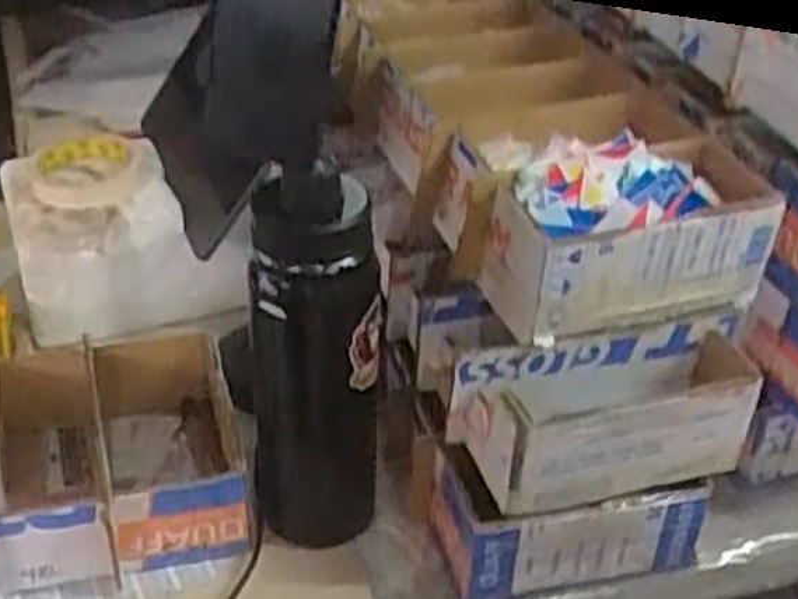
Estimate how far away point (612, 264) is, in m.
0.592
